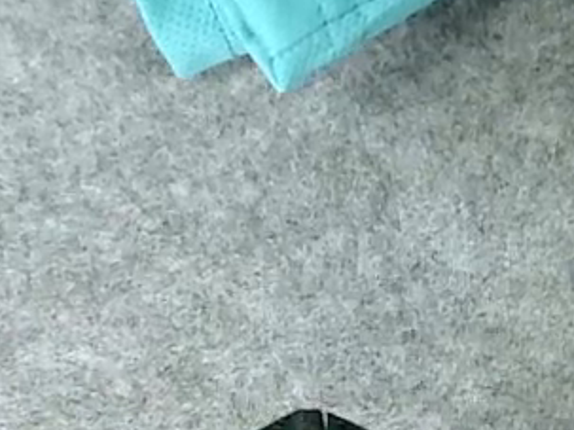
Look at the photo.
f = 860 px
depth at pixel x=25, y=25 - 7 inches
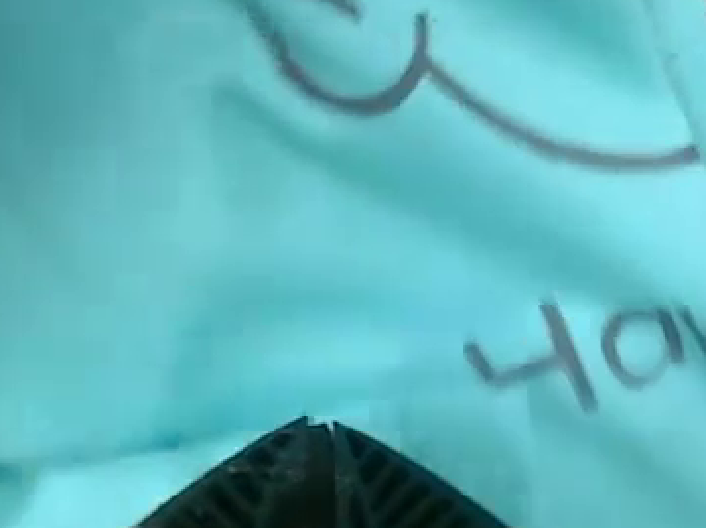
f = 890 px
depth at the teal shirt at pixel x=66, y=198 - 6 inches
